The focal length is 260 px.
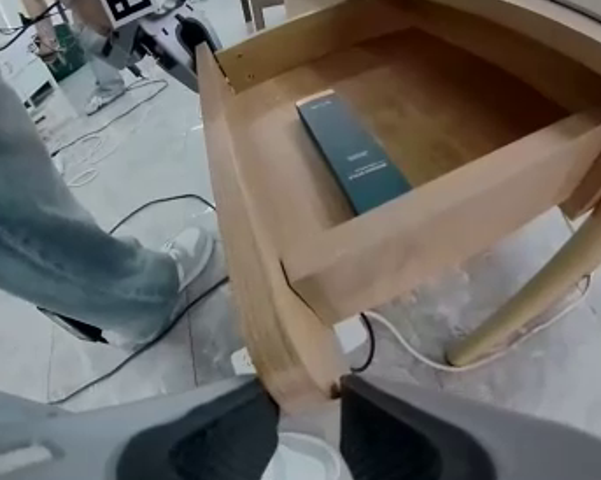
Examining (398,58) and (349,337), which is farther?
(349,337)

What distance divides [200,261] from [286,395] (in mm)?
515

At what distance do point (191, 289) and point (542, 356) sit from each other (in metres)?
0.718

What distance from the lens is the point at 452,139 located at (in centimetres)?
19.2

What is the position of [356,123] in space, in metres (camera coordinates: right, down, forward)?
(0.049, -0.103, 0.222)

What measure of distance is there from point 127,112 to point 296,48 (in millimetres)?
1296

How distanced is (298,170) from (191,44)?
0.264 metres

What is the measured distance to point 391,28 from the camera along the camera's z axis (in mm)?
323

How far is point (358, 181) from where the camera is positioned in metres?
0.189

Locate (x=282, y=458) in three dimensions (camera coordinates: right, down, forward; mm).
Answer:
(-26, 307, 310)

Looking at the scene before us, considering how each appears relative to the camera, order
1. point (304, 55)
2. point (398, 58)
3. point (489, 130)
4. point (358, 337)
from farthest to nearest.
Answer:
point (358, 337), point (304, 55), point (398, 58), point (489, 130)

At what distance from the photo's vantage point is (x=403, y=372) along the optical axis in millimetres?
404

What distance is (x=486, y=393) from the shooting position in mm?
358

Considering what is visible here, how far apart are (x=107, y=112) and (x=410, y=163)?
1.709 m

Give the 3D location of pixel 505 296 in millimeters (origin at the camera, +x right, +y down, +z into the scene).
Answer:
(408, 113, 444)

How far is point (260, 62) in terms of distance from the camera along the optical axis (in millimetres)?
324

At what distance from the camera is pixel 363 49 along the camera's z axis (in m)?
0.319

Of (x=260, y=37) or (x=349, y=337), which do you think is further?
(x=349, y=337)

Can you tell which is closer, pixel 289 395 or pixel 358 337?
pixel 289 395

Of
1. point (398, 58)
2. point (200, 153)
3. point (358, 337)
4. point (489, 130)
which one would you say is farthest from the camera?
point (200, 153)

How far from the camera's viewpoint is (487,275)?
0.474m

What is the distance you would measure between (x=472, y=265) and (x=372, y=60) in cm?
43.2

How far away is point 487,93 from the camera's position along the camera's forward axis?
0.206 metres
